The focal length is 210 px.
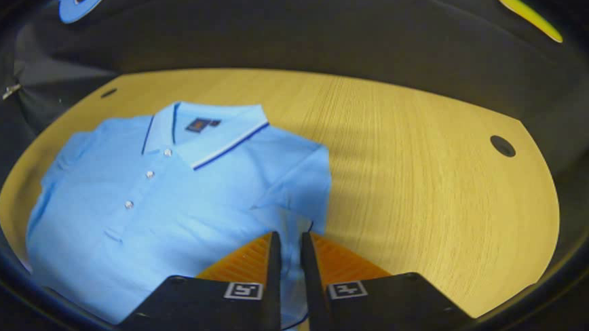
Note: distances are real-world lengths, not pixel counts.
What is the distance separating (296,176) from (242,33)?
1.067 feet

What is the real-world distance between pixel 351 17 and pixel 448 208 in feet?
1.10

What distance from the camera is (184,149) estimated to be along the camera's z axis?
218 millimetres

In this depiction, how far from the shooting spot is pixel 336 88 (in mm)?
330

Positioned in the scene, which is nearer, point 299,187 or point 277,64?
point 299,187

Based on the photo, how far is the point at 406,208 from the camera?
182 mm

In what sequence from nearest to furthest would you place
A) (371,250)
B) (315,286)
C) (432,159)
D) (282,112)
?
1. (315,286)
2. (371,250)
3. (432,159)
4. (282,112)

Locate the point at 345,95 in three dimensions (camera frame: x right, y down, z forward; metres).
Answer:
(0.084, -0.129, 0.314)

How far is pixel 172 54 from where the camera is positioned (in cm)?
36.5

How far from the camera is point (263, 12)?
243 mm

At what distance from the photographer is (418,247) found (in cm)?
15.2

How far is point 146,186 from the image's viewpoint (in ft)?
0.60

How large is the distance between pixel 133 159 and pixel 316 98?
0.964ft

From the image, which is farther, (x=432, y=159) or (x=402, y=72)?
(x=402, y=72)

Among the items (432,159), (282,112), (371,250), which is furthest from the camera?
(282,112)

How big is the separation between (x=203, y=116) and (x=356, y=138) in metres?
0.21

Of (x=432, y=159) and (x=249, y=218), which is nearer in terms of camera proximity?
(x=249, y=218)

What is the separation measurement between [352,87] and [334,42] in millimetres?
101

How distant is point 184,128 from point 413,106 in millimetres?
369

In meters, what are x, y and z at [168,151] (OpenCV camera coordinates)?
(-0.153, -0.018, 0.215)

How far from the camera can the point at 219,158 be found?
8.29 inches

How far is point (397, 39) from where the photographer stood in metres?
0.24

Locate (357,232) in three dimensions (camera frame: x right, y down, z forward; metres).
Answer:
(0.058, 0.069, 0.171)
